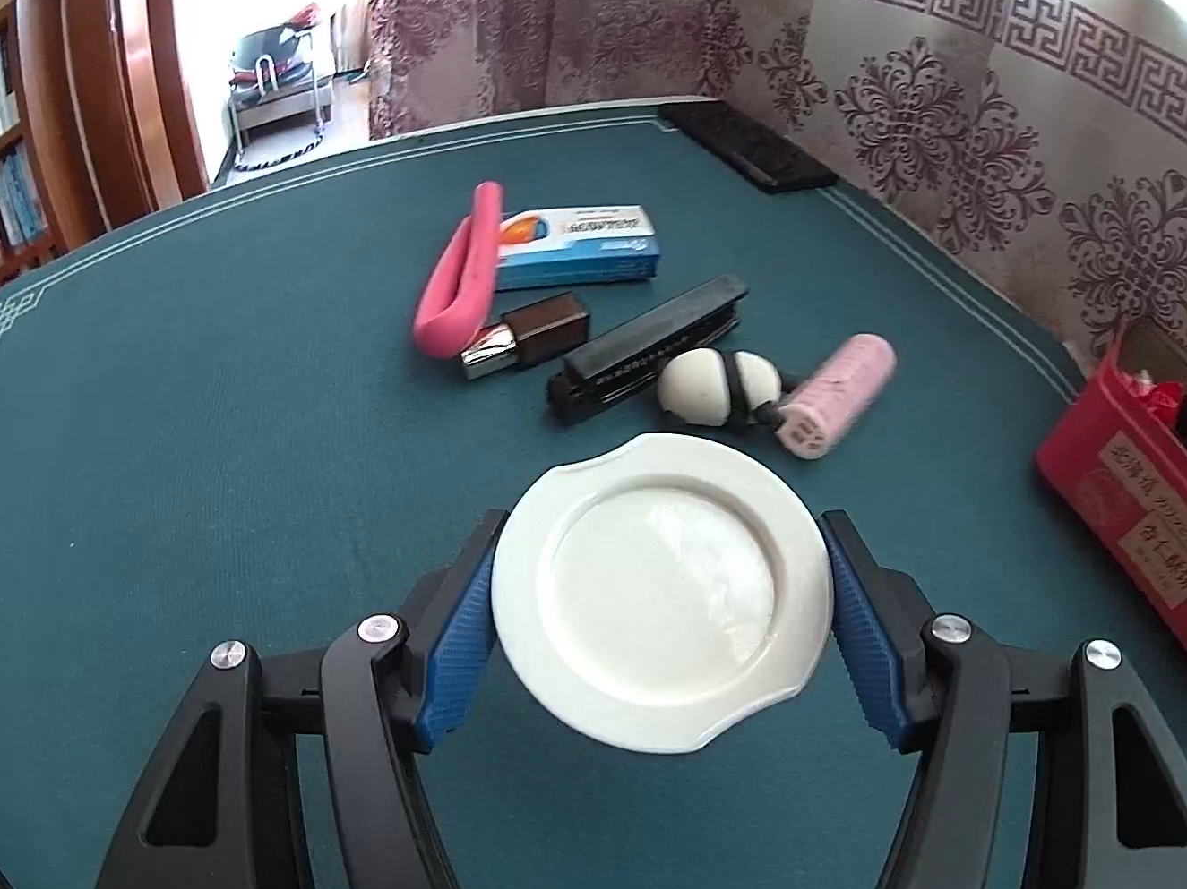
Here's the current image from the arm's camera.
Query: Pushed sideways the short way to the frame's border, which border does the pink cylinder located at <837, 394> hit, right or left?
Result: Right.
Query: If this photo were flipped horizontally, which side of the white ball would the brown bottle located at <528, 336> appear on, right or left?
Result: Right.
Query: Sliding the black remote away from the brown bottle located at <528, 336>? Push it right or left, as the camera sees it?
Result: Right.
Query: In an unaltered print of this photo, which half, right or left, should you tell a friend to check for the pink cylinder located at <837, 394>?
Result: Right.
